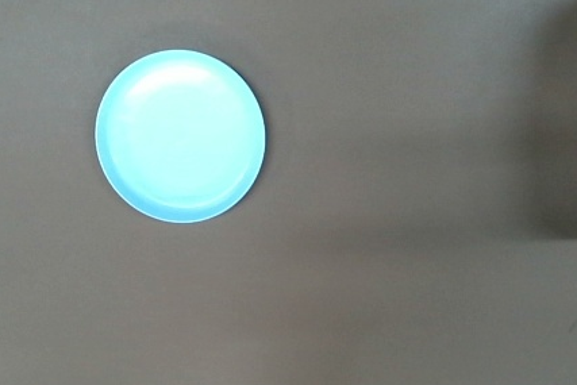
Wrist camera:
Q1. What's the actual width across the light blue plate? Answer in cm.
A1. 18.2

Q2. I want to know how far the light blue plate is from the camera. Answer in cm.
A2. 57.3

